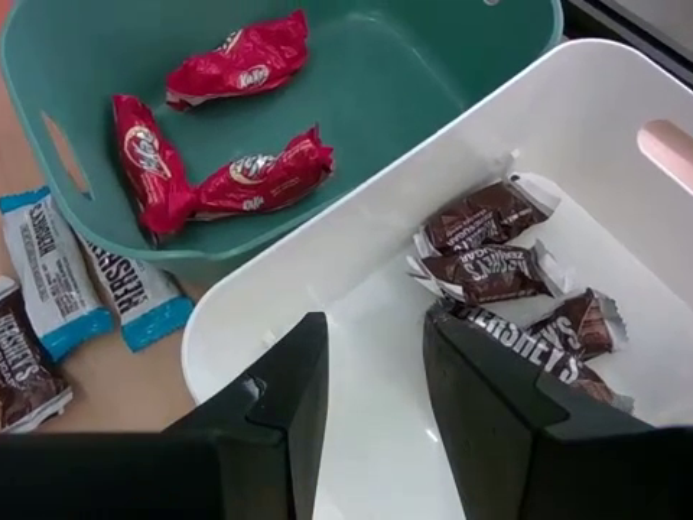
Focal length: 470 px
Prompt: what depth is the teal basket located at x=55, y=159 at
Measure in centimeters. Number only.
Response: 16.8

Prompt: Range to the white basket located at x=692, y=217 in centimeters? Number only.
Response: 18.8

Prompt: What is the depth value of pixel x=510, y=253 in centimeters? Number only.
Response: 20.7

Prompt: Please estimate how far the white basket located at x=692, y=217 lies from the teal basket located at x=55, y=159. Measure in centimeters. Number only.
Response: 24.5

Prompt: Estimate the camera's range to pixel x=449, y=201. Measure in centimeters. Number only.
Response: 22.0

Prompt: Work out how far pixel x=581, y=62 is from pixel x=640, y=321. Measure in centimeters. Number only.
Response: 11.6

